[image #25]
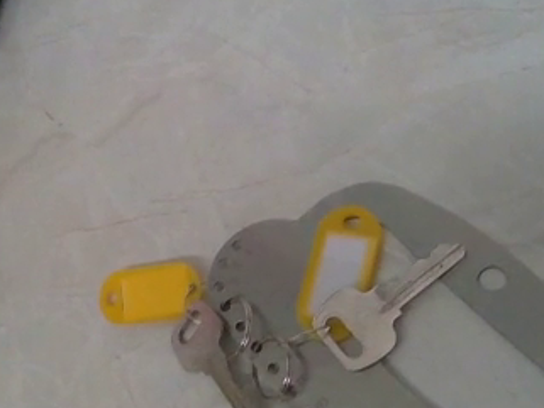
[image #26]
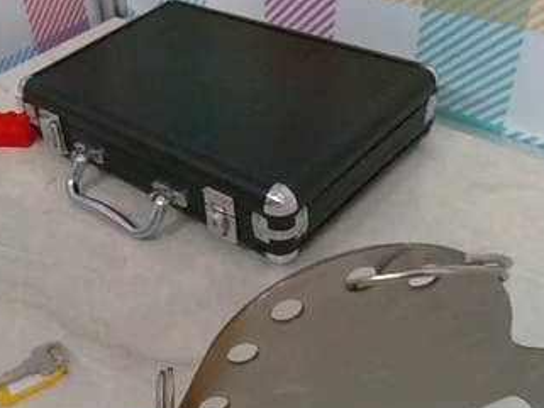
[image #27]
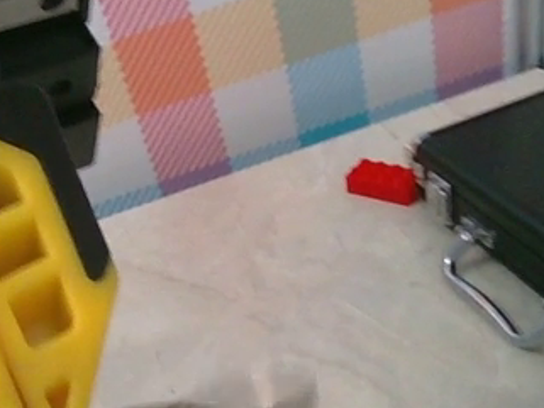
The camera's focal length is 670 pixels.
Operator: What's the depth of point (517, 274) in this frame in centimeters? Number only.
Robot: 50.6
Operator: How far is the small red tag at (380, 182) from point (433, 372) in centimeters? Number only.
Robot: 21.3
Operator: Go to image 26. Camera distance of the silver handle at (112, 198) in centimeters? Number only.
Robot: 53.4
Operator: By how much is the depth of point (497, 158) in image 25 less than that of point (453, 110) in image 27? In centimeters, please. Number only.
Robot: 51.9
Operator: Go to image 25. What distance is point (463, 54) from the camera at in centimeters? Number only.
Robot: 25.4
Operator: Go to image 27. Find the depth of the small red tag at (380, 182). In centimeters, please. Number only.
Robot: 62.8
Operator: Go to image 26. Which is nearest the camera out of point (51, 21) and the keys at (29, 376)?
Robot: keys at (29, 376)
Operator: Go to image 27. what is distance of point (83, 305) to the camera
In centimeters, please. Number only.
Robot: 11.5
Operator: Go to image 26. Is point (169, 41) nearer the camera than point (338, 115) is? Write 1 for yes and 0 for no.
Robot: 0
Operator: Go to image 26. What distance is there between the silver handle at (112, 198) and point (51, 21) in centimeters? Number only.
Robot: 39.6
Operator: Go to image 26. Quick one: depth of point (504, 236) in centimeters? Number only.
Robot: 48.9
